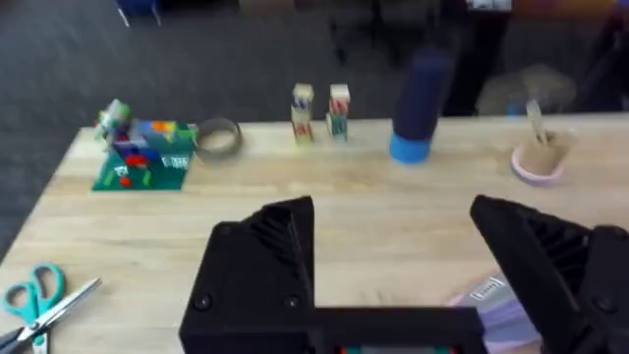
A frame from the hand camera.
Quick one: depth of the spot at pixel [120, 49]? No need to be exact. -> Estimated at 270 cm.
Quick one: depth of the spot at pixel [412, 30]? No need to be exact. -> Estimated at 270 cm.
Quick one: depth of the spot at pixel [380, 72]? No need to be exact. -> Estimated at 236 cm.
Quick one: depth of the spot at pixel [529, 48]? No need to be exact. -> Estimated at 245 cm.
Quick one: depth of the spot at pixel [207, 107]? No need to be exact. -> Estimated at 220 cm.
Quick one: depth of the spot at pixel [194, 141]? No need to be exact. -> Estimated at 67 cm.
